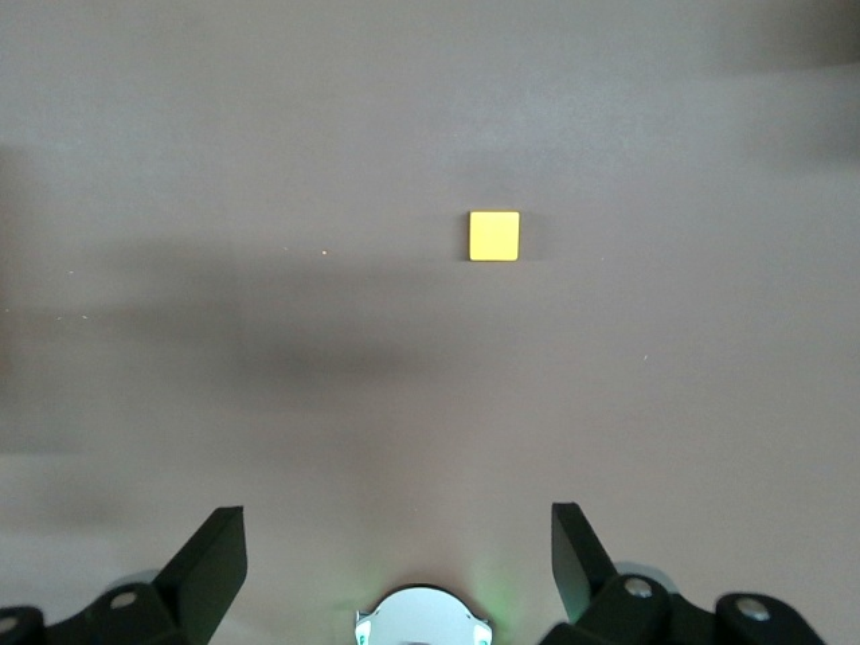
[request] Would you say the yellow block is wider than 2 centimetres?
Options: No | Yes
[reply] Yes
[request] How far into the scene is the yellow block, counting from the camera?
Options: 54.1 centimetres | 24.9 centimetres
[reply] 54.1 centimetres
